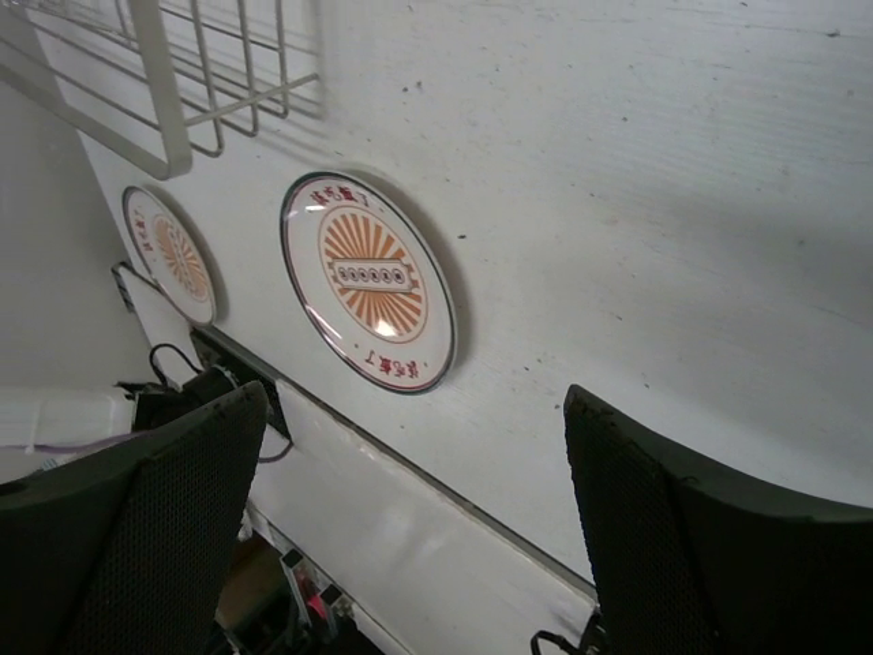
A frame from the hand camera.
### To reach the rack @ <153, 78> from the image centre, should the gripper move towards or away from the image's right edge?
away from

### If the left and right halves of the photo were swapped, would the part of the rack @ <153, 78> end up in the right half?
yes

